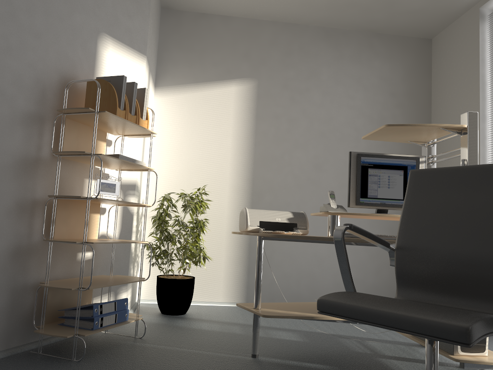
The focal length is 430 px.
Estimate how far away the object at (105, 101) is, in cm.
270.6
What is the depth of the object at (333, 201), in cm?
284.2
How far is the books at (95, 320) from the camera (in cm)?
260.7
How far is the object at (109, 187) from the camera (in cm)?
269.3
